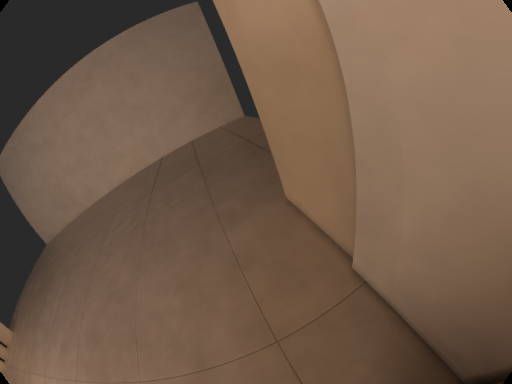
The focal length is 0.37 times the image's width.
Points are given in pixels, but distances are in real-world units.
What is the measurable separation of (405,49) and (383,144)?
0.16 meters

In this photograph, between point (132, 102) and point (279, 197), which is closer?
point (279, 197)

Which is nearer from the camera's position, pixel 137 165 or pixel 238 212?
pixel 238 212

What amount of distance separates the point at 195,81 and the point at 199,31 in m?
1.01

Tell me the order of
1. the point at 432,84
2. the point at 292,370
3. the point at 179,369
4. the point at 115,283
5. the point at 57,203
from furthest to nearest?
the point at 57,203
the point at 115,283
the point at 179,369
the point at 292,370
the point at 432,84

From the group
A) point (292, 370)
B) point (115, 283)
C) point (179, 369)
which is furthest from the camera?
point (115, 283)

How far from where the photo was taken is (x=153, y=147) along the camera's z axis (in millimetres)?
3048

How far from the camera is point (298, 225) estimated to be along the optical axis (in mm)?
851

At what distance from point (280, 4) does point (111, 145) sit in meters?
3.65

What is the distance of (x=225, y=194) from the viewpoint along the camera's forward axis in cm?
129.9

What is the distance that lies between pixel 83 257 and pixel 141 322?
1.44 meters

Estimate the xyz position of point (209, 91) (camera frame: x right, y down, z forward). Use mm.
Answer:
(-843, -1822, 3013)

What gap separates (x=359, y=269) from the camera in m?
0.54

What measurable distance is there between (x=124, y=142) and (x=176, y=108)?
1.15 metres

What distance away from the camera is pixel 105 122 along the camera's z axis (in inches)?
96.87

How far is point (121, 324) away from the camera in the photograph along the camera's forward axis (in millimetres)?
629

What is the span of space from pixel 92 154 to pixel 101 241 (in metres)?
2.24

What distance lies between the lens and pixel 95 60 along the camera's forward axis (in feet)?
6.10

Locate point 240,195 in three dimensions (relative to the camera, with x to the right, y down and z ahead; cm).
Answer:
(-10.1, 2.3, 122.4)

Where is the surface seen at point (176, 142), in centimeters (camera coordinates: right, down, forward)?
(-146.8, -91.4, 318.8)

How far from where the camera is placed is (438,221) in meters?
0.20

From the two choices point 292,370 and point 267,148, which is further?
point 267,148

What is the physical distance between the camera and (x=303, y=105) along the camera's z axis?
0.46 metres
